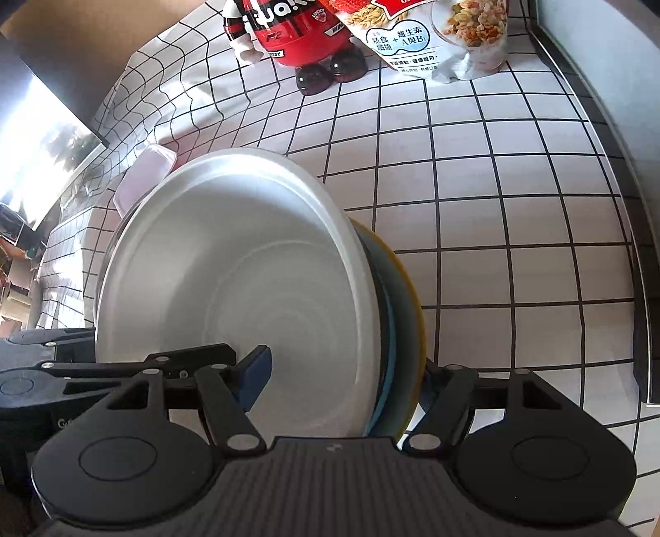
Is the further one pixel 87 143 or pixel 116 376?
pixel 87 143

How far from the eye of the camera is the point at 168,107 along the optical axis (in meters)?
0.39

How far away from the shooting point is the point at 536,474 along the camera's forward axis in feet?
0.13

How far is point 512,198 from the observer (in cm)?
18.5

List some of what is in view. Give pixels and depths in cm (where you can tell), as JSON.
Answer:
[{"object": "white bowl", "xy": [231, 264], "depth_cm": 15.2}, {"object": "yellow-rimmed plate", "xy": [406, 313]}]

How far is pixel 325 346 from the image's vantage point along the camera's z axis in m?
0.13

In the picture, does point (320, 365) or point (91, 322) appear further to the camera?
point (91, 322)

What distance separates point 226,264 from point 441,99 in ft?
0.78

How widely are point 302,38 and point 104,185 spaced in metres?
0.57

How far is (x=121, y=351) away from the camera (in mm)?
122

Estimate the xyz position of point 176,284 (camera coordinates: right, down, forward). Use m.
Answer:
(-0.081, 0.003, 0.143)

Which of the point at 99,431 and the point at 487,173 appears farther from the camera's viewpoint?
the point at 487,173

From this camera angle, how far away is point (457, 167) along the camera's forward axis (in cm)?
21.1

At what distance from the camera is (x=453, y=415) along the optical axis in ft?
0.21

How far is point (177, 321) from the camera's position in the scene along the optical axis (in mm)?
146

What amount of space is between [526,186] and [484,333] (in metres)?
0.11

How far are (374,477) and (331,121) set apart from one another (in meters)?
0.31

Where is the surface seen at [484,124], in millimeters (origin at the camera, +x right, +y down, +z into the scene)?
(126, -128, 213)
